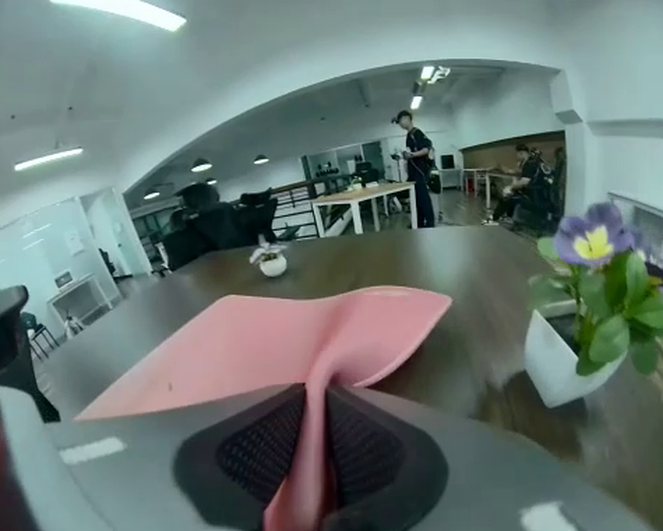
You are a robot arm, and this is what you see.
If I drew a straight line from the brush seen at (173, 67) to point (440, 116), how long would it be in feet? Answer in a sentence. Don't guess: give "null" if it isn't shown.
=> null
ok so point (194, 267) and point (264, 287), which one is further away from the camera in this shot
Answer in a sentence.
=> Point (194, 267), it's more distant.
